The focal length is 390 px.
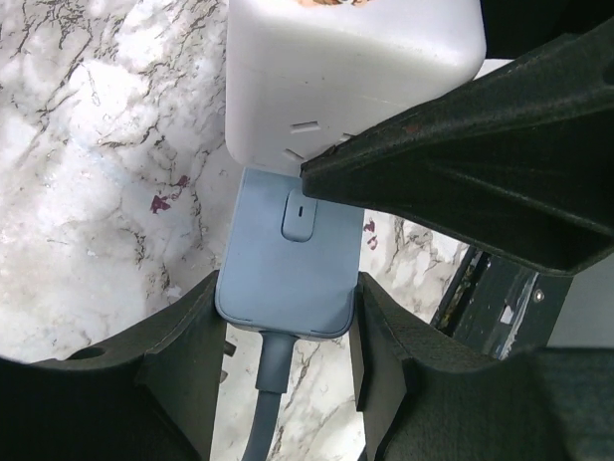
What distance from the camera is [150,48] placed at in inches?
7.60

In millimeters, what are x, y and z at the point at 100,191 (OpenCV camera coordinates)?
(-98, -18, 185)

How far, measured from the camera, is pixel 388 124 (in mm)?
95

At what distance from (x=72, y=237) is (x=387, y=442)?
0.17m

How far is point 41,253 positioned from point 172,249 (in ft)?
0.19

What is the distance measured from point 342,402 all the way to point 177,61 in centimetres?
23.1

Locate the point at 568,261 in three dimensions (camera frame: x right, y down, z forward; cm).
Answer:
(7.2, 0.8, 10.5)

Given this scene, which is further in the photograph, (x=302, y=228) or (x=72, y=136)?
(x=72, y=136)

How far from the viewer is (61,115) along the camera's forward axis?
0.577ft

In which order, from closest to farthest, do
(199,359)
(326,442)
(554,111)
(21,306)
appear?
(554,111), (199,359), (21,306), (326,442)

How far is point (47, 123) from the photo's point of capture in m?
0.17

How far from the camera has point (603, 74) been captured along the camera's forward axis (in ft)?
0.21

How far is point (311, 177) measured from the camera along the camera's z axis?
0.368ft

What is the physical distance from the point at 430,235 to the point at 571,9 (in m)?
0.19

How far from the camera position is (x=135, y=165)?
0.19 m

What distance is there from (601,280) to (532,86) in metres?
0.46

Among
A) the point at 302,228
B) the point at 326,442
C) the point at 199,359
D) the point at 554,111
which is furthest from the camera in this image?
the point at 326,442

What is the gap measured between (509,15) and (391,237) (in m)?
0.16

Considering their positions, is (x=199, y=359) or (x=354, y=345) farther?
(x=354, y=345)

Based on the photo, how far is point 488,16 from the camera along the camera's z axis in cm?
13.1

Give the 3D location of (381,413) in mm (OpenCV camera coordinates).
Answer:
(16, 38, 81)

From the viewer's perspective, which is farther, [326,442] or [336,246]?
[326,442]

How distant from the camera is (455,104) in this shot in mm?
84
